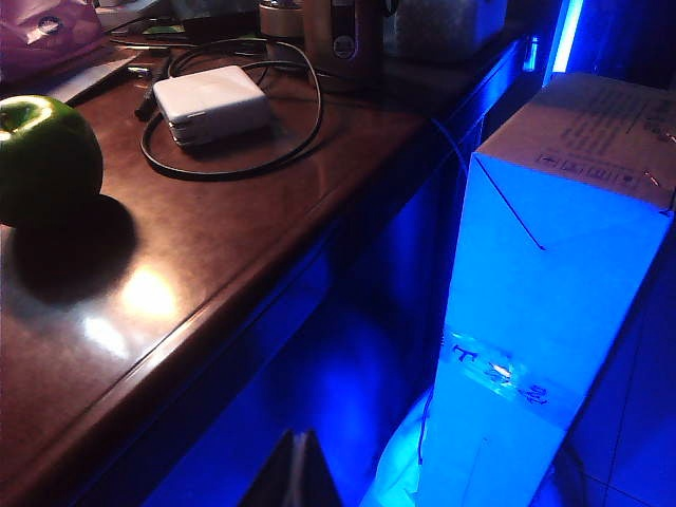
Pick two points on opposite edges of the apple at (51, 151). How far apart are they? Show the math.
Real size ≈ 7.2 cm
Edges: (51, 98), (51, 217)
Size in pixels = 217 - 98 = 119 px
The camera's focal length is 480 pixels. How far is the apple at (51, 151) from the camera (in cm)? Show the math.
Distance from the camera = focal length · real size / size in pixels = 480 · 7.2 / 119 = 29.0 cm
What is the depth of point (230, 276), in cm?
27.0
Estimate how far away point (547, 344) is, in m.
0.347
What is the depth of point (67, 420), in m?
0.205
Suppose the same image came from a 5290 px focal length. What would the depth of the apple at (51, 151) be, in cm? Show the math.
Distance from the camera = focal length · real size / size in pixels = 5290 · 7.2 / 119 = 320.1 cm
